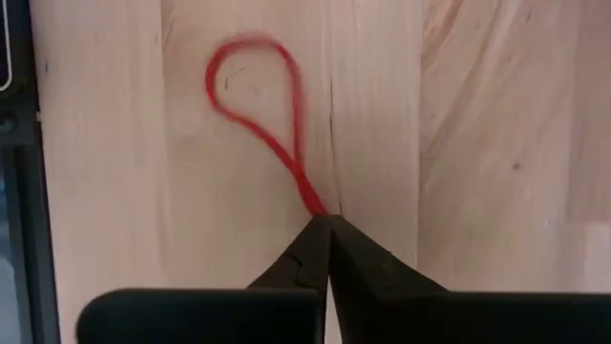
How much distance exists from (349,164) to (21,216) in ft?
0.432

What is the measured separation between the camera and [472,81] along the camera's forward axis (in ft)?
0.310

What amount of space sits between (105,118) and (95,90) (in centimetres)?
1.1

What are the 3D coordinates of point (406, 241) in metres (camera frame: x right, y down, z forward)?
(0.035, 0.022, 0.104)

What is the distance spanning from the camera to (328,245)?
0.080 m

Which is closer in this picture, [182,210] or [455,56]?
[455,56]

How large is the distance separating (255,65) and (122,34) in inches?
1.98

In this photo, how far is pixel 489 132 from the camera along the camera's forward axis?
0.314 feet

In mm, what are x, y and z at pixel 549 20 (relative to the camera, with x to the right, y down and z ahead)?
(72, -45, 89)

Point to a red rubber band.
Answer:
(250, 105)

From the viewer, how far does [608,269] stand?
9.6 centimetres

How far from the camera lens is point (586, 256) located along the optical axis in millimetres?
96

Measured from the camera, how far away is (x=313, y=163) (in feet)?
0.345

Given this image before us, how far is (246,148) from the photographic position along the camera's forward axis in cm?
10.8

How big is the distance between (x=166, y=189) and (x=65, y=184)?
0.142 feet

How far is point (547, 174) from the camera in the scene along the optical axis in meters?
0.095
